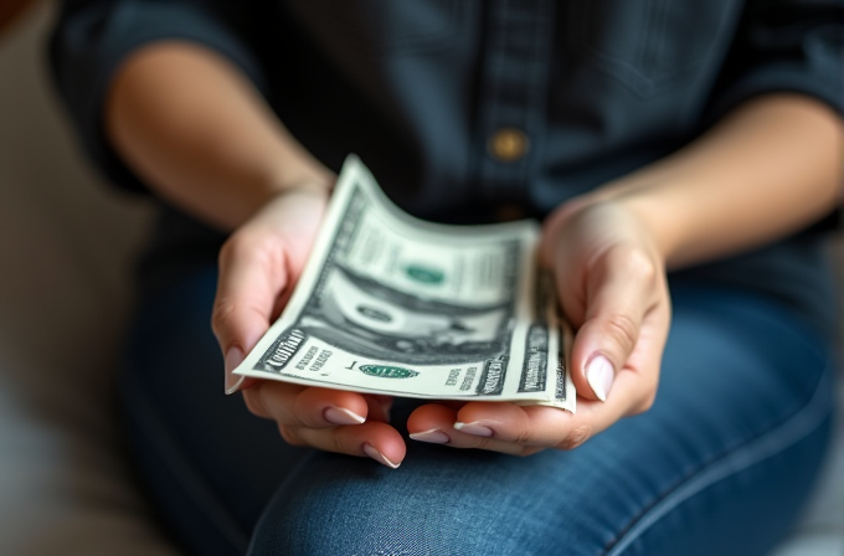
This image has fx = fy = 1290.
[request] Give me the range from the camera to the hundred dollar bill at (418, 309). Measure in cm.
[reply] It's 62.3 centimetres away.
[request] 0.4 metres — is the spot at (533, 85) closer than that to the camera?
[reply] No.
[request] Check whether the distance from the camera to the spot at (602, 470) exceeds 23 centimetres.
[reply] Yes.
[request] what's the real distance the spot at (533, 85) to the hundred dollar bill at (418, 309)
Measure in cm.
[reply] Estimated: 15.1 centimetres.
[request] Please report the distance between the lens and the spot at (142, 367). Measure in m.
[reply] The depth is 0.707 metres.
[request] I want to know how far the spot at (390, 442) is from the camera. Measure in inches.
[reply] 20.0 inches, roughly.
